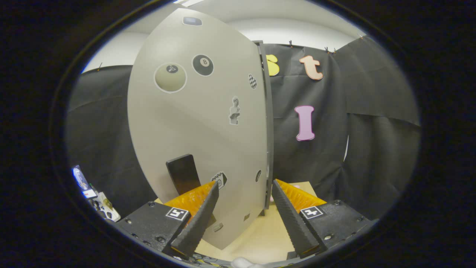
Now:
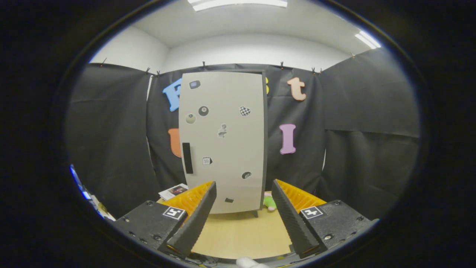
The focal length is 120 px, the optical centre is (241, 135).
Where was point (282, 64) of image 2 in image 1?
[290, 42]
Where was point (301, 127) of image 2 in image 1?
[320, 109]
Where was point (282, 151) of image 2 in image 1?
[298, 137]
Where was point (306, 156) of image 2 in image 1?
[327, 143]
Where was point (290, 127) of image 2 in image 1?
[307, 110]
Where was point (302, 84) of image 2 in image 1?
[317, 62]
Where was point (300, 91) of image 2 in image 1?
[315, 70]
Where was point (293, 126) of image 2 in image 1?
[310, 108]
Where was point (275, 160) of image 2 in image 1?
[290, 148]
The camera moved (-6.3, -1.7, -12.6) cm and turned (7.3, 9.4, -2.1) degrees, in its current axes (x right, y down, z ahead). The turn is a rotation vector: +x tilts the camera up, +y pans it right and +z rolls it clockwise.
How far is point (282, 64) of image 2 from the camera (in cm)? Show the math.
Same point in image 1: (290, 42)
Lens distortion: too large to triangulate
Estimated depth ~ 98.9 cm
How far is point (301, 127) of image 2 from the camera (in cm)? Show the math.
Same point in image 1: (320, 109)
Lens distortion: too large to triangulate
Estimated depth ~ 102.9 cm
